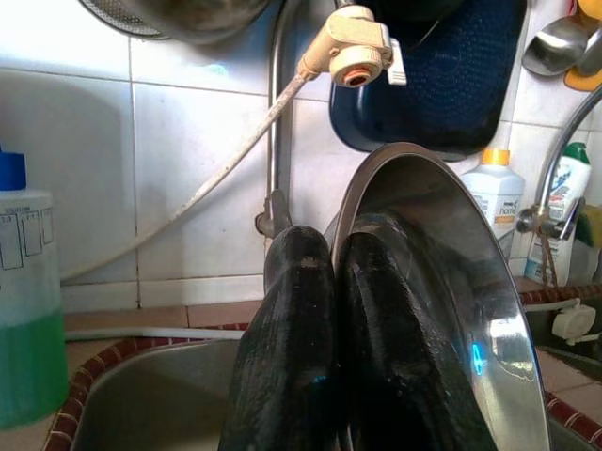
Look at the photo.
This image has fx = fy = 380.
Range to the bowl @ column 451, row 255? Approximately 21.6 cm.
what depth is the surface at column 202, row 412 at Roughly 42.7 cm from the viewpoint.
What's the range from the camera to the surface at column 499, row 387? 20.1 cm.
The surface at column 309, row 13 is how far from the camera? It's 46.0 cm away.
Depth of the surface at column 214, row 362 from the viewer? I'd estimate 42.2 cm.
